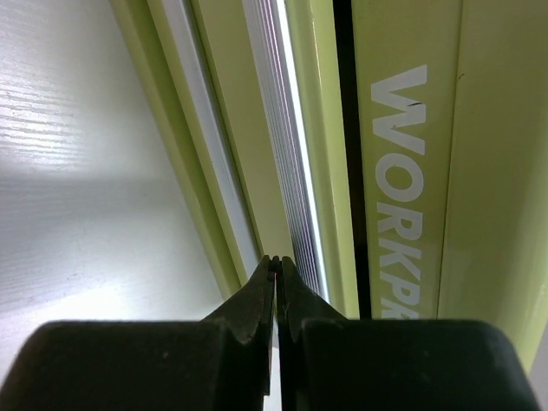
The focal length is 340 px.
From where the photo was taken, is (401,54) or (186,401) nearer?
(186,401)

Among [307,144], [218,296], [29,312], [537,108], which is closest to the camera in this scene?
[537,108]

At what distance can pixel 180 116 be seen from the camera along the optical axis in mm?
200

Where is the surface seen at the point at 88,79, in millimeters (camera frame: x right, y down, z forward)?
(-98, -66, 179)

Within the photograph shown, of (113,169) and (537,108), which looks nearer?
(537,108)

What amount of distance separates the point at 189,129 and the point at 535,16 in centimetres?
16.9

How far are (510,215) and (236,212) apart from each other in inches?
4.94

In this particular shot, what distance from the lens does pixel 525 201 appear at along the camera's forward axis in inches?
3.51

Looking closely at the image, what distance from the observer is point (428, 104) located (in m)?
0.09

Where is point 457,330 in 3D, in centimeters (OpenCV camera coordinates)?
(1.8, 1.2, 3.3)

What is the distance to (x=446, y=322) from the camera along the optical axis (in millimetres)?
34

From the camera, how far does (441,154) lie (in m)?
0.10

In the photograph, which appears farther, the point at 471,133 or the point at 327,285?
the point at 327,285

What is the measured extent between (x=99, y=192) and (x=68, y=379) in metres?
0.19

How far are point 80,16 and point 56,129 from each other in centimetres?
5.8

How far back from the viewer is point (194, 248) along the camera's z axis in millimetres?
257

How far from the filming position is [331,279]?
0.13 metres

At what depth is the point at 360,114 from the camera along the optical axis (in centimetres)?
11.1

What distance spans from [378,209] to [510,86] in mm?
57

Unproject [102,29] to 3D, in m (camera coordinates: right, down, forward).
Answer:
(-0.090, -0.092, 0.178)

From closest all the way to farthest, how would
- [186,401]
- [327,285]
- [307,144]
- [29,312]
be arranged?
[186,401], [307,144], [327,285], [29,312]

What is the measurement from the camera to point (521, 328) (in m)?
0.11

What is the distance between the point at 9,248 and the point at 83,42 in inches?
4.38
